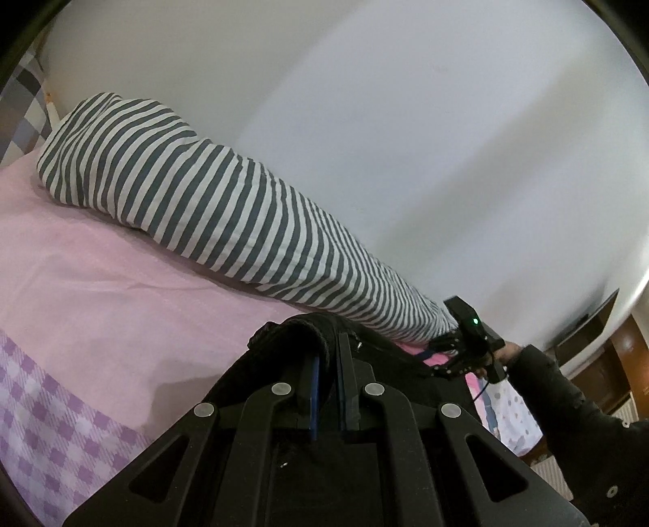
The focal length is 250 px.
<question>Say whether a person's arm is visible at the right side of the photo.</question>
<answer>Yes, it is.</answer>
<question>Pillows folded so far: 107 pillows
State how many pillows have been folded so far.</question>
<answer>So far, 107 pillows have been folded.</answer>
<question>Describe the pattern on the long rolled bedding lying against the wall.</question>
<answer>dark and white stripes</answer>
<question>What's the camera's distance to the white wall at <406, 122> in m?</question>
<answer>0.342 m</answer>
<question>Say the depth of the surface at <432, 280>. Give it in m.</question>
<answer>0.595 m</answer>
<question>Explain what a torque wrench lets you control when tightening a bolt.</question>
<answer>A torque wrench lets you control how much twisting force is applied to the bolt.</answer>
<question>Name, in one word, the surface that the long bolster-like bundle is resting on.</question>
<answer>bed</answer>
